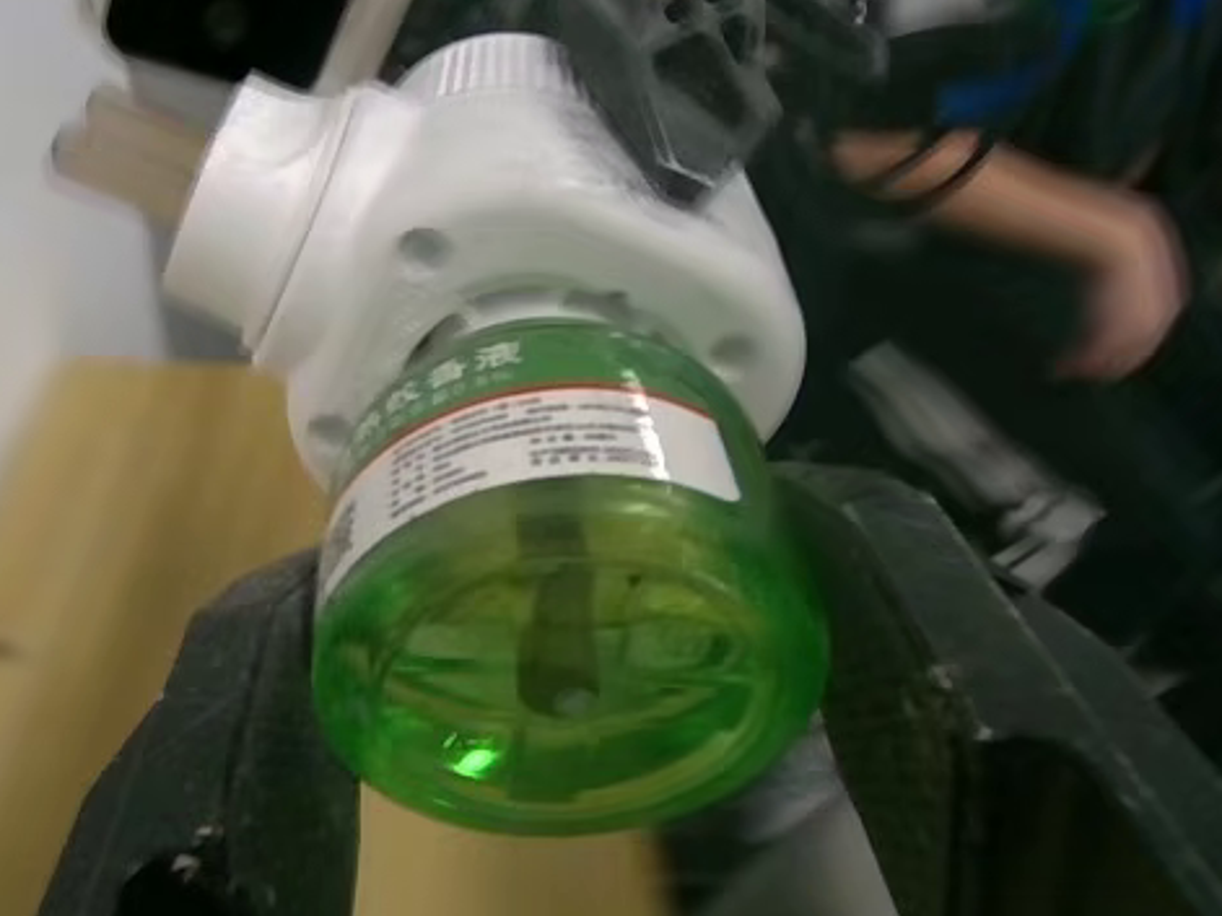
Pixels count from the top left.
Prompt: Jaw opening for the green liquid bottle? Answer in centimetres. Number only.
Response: 3.8

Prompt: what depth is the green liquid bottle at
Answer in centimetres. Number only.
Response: 8.5

